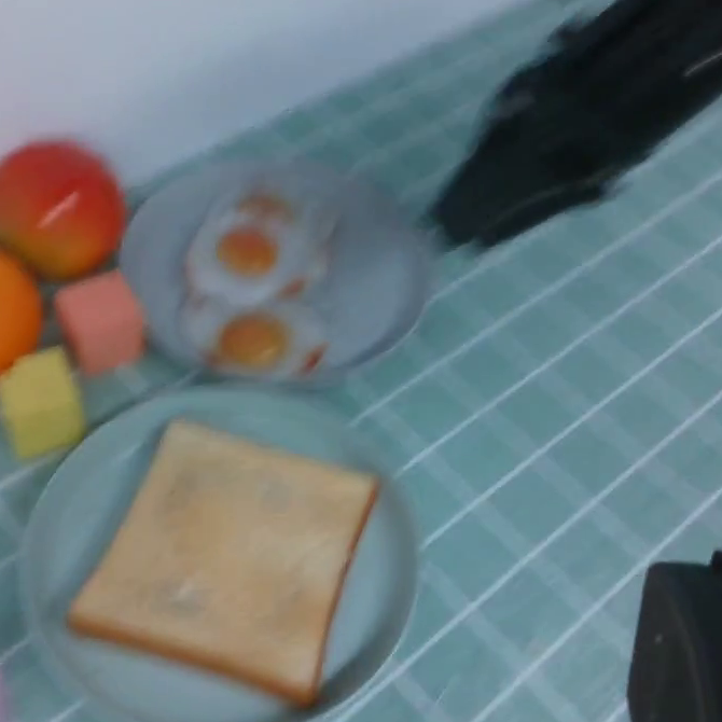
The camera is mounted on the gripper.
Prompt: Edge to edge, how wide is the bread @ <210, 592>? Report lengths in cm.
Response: 10.9 centimetres.

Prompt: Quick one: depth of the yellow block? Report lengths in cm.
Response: 49.1 centimetres.

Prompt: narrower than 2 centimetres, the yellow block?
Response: Nope.

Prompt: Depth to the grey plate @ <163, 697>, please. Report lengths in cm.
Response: 43.0 centimetres.

